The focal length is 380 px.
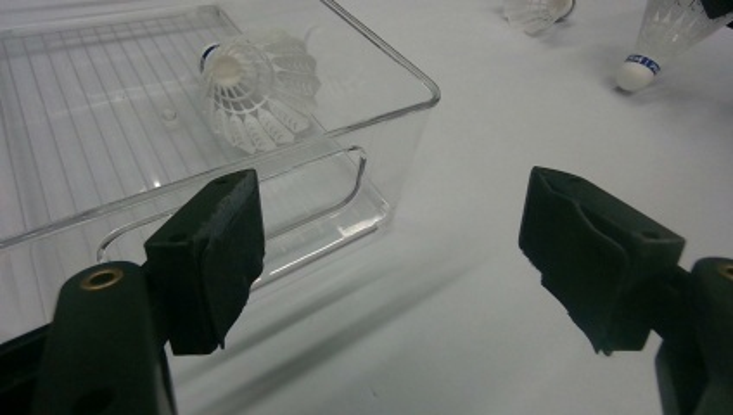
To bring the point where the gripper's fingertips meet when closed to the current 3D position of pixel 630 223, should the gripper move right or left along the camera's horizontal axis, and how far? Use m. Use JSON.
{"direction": "right", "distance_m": 0.047}

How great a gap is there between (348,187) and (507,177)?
4.00 inches

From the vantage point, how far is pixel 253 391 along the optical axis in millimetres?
138

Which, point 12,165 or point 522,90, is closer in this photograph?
point 12,165

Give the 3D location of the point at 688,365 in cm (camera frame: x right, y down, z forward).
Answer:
(5.3, 2.6, 6.1)

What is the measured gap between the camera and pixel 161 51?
0.265 metres

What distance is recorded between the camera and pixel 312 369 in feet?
0.479

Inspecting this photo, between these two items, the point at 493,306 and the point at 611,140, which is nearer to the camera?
the point at 493,306

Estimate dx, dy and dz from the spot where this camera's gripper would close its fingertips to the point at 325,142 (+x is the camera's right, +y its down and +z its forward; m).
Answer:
(-0.018, -0.016, 0.011)

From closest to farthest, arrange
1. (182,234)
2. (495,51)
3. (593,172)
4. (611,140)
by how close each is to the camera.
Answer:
(182,234) < (593,172) < (611,140) < (495,51)

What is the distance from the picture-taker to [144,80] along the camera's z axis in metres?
0.241

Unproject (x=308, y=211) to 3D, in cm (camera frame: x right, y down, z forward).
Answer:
(-3.0, 0.2, 19.3)

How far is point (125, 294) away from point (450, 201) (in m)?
0.175

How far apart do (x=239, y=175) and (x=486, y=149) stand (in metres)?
0.193

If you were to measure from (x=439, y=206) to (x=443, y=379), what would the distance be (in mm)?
92

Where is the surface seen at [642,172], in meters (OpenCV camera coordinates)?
(0.191, -0.025, 0.258)

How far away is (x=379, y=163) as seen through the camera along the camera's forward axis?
0.494ft

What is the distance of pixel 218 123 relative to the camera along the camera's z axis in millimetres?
210

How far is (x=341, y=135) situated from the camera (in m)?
0.120

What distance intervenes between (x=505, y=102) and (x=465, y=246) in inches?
5.79

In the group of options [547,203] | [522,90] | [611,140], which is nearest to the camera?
[547,203]

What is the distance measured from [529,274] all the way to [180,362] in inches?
6.40

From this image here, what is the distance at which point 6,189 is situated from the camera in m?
0.176

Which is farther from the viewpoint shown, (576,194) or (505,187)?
(505,187)

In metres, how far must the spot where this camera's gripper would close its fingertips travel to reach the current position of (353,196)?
0.097

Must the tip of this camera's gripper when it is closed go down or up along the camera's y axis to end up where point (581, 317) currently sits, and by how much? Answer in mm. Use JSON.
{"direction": "down", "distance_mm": 28}

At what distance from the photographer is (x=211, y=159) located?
206 mm
